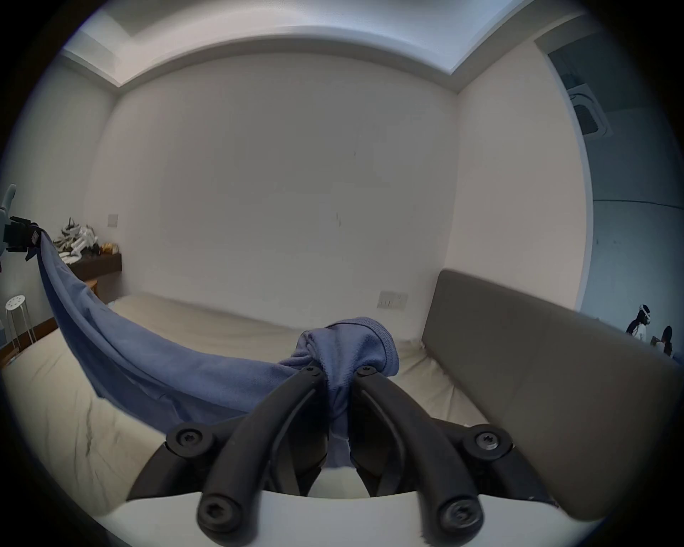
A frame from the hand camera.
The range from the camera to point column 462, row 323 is eighty-three centimetres.
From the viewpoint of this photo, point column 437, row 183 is one hundred seven centimetres away.
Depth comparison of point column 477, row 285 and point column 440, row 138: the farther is point column 440, row 138.
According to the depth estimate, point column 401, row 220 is one hundred nine centimetres from the camera.
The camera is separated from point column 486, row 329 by sixty-seven centimetres.
